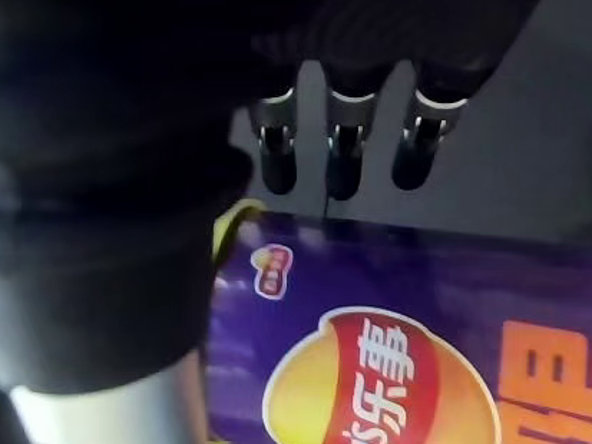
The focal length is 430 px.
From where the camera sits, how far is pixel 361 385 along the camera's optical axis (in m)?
0.089

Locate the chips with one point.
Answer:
(485, 416)

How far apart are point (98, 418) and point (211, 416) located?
0.040 metres

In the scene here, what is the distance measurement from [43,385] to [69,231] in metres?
0.025

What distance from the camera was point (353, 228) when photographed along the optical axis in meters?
0.105

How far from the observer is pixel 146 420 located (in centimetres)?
6.1

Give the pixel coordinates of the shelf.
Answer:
[539, 102]

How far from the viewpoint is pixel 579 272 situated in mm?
95

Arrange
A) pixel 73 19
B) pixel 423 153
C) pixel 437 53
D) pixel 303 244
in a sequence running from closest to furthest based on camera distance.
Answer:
pixel 73 19 → pixel 437 53 → pixel 303 244 → pixel 423 153

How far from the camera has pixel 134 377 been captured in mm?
58

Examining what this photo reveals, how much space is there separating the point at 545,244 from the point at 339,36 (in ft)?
0.234

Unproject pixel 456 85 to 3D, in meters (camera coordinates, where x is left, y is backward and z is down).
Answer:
(-0.036, -0.104, -0.031)

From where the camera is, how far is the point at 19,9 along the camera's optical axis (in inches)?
1.53

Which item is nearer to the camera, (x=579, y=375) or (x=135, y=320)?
(x=135, y=320)

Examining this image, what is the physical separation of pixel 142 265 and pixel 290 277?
0.156 feet

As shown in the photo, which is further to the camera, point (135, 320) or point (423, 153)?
point (423, 153)

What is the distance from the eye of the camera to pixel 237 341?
0.307 ft

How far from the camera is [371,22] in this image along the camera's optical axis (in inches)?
2.67

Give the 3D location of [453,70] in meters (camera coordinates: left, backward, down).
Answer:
(-0.032, -0.094, -0.030)
